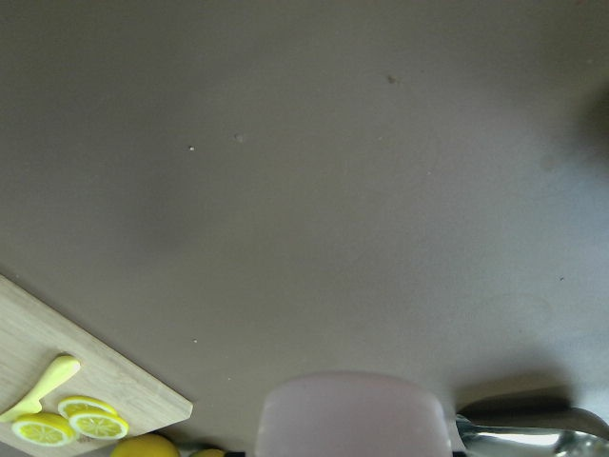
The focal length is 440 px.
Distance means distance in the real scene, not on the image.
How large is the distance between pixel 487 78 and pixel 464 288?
0.167m

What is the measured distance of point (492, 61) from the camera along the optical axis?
230 mm

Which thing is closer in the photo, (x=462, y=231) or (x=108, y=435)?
(x=462, y=231)

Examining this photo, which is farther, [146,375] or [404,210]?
[146,375]

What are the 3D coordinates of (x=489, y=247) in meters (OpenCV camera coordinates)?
(0.131, 0.014, 0.314)

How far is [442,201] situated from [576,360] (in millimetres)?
234

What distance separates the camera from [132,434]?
478mm

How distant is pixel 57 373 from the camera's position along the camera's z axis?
0.390m

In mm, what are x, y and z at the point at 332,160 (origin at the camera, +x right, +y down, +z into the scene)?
(17, -41, 271)

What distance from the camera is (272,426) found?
122mm

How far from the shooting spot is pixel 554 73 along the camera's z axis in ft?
0.765

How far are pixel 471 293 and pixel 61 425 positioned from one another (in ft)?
1.390

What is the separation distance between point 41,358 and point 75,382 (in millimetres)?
41

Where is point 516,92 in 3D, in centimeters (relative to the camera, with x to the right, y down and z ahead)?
(11.5, -7.4, 24.1)

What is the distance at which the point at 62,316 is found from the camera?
1.235 feet

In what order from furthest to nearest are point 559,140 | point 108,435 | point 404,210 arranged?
point 108,435 > point 404,210 > point 559,140

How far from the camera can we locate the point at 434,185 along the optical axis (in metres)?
0.281

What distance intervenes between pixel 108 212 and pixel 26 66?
10.2 cm

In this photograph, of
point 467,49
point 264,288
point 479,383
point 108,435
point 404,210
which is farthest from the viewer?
point 108,435

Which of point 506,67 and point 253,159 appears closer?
point 506,67

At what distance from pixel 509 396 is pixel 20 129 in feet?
1.551

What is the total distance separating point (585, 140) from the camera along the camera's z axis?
258mm

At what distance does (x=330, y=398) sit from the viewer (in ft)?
0.404
